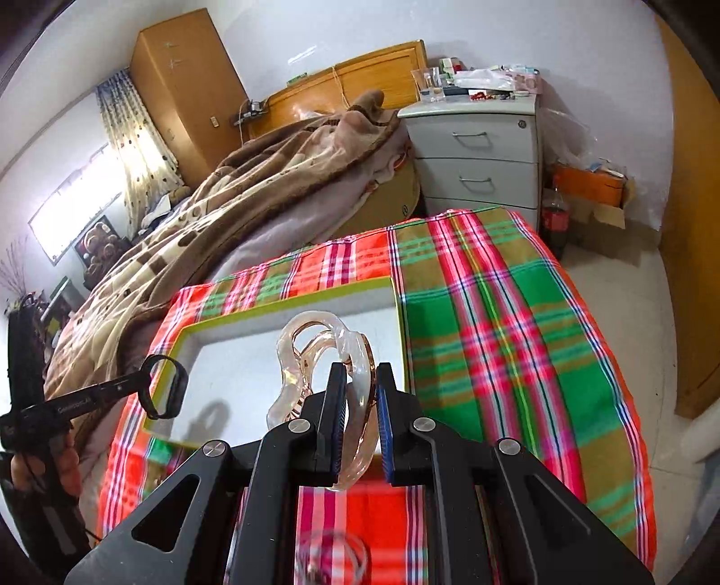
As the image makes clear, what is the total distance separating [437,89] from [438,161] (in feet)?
0.764

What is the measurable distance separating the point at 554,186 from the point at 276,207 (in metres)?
0.866

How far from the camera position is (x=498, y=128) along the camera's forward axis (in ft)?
1.788

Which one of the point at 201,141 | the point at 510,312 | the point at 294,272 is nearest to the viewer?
the point at 510,312

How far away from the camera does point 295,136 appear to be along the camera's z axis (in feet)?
3.222

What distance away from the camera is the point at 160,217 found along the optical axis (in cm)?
179.8

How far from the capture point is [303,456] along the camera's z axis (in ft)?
0.216

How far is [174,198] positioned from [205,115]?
80.4 cm

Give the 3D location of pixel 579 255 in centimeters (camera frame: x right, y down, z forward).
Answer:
(78.0, -16.4, 73.3)

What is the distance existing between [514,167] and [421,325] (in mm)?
645

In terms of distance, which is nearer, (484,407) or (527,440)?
(527,440)

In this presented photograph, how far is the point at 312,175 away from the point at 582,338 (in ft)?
2.133

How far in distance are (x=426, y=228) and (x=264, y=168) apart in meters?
0.876

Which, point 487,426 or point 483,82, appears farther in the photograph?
point 483,82

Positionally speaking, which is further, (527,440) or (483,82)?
(483,82)

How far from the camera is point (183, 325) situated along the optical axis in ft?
1.179

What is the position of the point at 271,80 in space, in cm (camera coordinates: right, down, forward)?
(-58.2, -148.4, 134.6)

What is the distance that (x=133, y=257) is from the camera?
3.476ft

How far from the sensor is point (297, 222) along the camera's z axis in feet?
1.951

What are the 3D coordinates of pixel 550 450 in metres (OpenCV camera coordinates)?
(0.126, 0.097, 0.129)

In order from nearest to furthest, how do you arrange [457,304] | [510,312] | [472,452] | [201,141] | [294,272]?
[472,452] < [510,312] < [457,304] < [294,272] < [201,141]

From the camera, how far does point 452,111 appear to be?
58.2 cm

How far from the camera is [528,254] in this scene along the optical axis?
0.803 feet
